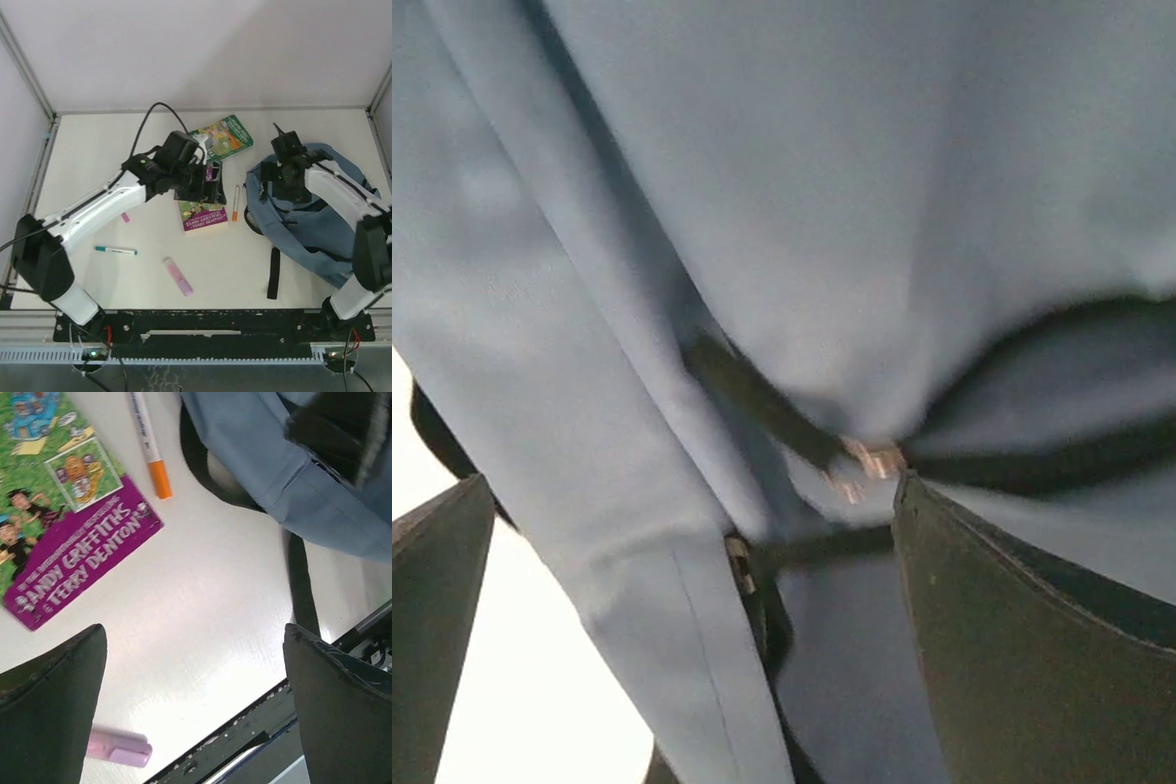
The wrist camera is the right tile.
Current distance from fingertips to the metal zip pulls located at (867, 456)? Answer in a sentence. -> The metal zip pulls located at (867, 456) is located 0.061 metres from the end effector's fingertips.
